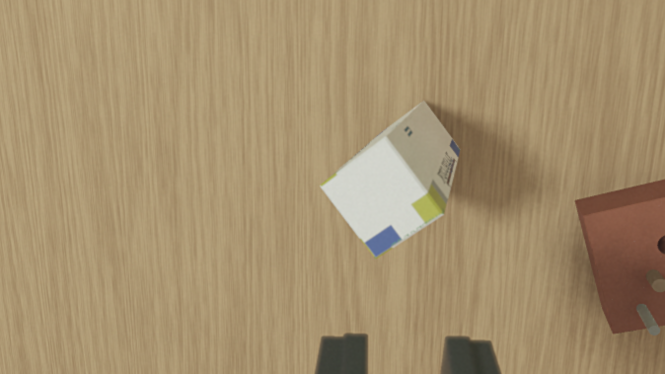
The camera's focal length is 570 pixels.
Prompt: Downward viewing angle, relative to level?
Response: 69 degrees

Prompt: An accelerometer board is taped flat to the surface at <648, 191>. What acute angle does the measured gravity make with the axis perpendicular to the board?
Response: 90 degrees

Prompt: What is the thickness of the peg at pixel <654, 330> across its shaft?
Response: 0.2 inches

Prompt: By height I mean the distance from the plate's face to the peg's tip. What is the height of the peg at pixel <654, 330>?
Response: 0.9 inches

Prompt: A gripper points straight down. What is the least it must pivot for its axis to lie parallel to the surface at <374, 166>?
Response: 90 degrees

